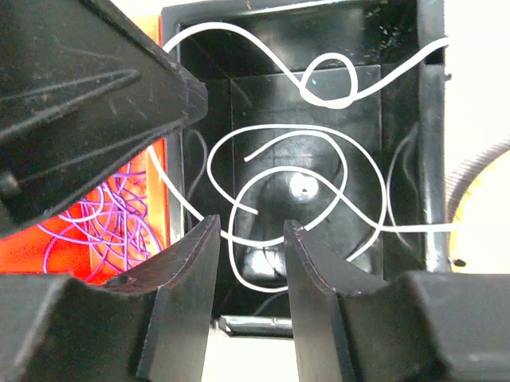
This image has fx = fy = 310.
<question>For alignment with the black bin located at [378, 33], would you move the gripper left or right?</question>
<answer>Right.</answer>
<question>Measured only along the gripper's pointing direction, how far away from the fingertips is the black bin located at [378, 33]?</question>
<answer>77 millimeters.</answer>
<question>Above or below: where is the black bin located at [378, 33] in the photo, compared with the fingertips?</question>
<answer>Above.</answer>
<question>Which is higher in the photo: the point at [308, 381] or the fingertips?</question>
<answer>The fingertips.</answer>
